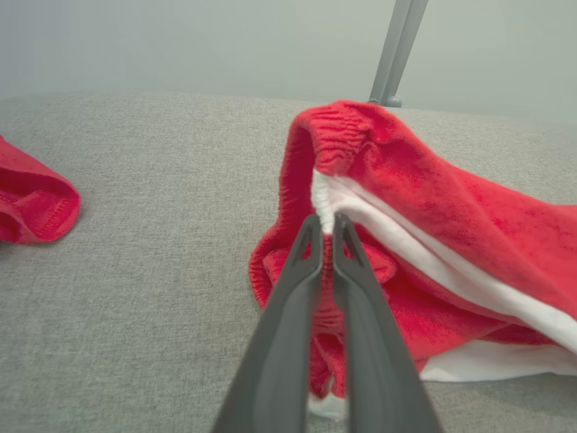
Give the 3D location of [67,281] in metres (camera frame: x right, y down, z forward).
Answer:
(-0.119, 0.035, 0.169)

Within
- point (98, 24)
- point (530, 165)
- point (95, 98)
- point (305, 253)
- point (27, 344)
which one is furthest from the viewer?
point (98, 24)

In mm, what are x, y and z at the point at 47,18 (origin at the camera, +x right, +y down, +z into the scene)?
(-408, -336, 503)

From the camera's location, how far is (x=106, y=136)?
25.9 centimetres

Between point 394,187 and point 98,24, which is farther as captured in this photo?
point 98,24

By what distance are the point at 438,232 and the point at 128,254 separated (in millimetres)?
168

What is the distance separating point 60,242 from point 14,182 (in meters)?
0.043

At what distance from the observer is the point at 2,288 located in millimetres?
164

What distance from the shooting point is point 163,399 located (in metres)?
0.135

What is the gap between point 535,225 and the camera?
13.0 centimetres

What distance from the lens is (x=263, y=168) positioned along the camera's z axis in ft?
0.787

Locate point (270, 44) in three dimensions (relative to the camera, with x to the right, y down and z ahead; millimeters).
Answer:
(-33, -330, 554)

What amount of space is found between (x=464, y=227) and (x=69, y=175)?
0.834ft

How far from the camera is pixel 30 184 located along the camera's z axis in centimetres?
18.5

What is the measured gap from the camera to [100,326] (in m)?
0.154

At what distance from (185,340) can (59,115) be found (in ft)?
0.844

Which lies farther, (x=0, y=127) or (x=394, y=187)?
(x=0, y=127)

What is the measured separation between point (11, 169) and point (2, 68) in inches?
23.00

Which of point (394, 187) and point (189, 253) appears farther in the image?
point (189, 253)

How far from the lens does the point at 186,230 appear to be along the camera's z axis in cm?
19.5

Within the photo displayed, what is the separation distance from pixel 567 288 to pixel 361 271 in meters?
0.124

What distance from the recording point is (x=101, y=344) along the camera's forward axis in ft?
0.488

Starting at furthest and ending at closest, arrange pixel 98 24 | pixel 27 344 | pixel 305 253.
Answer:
pixel 98 24, pixel 27 344, pixel 305 253
